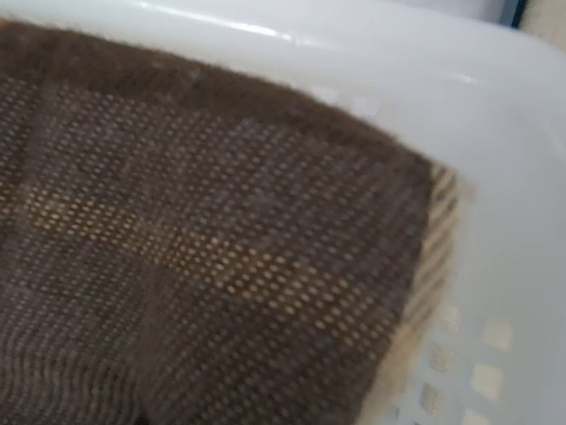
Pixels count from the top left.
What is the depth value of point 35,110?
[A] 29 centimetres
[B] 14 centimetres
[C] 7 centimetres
[C] 7 centimetres
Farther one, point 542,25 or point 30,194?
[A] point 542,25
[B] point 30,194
[A] point 542,25
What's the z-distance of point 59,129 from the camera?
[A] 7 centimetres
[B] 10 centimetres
[A] 7 centimetres
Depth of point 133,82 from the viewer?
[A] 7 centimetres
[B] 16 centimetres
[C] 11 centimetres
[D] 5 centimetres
[A] 7 centimetres
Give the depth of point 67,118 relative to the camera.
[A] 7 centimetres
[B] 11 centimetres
[A] 7 centimetres
